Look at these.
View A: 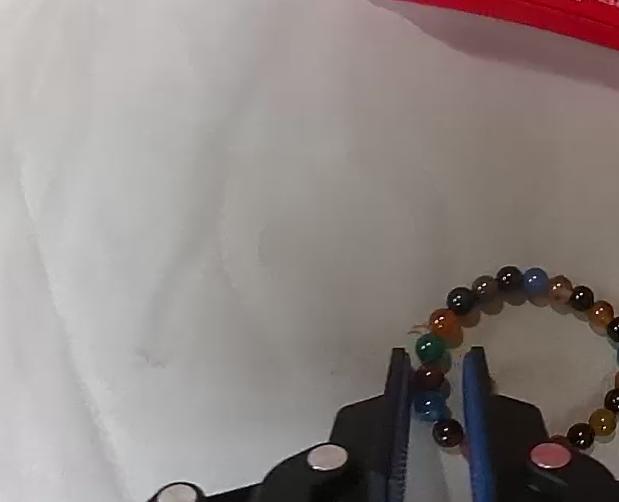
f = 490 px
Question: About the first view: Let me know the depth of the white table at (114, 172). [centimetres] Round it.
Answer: around 15 centimetres

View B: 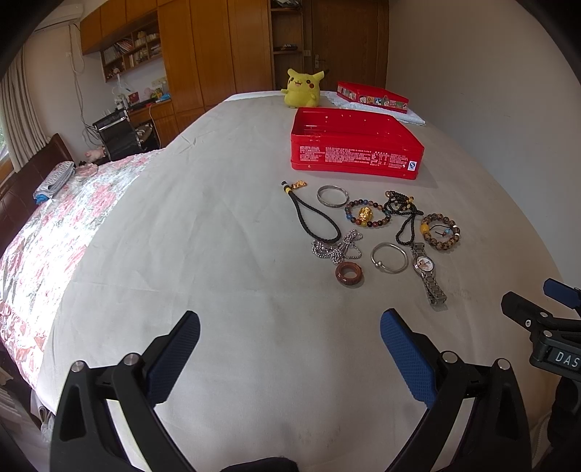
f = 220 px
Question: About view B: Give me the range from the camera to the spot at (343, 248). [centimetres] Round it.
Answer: around 26 centimetres

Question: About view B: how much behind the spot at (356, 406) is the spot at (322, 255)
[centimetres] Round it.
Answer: around 11 centimetres

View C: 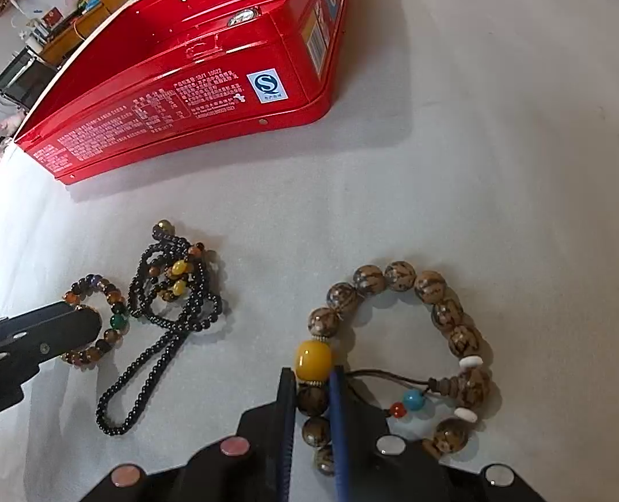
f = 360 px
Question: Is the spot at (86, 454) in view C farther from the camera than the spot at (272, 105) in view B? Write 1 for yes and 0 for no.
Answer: 0

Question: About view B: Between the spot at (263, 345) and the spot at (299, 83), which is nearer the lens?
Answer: the spot at (263, 345)

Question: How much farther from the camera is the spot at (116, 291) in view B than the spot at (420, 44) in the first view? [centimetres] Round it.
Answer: 6 centimetres

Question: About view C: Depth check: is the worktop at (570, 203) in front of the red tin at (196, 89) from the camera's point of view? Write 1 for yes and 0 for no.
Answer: 1

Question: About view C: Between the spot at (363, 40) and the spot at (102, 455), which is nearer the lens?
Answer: the spot at (102, 455)

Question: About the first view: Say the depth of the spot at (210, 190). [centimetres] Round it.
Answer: around 14 centimetres

